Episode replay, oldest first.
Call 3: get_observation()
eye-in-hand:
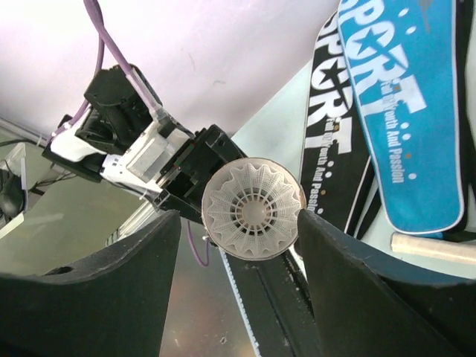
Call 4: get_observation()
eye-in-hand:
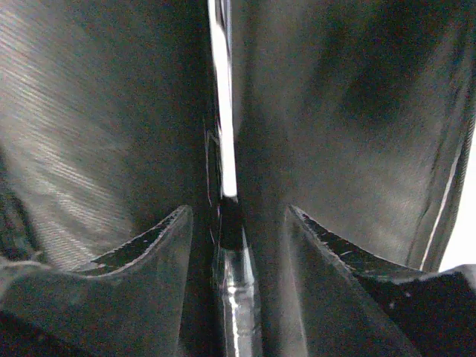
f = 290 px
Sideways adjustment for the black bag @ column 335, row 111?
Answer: Should be 62 millimetres right.
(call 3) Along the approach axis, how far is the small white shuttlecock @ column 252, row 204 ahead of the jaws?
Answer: Around 26 millimetres forward.
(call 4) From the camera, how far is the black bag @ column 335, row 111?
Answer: It's 186 millimetres away.
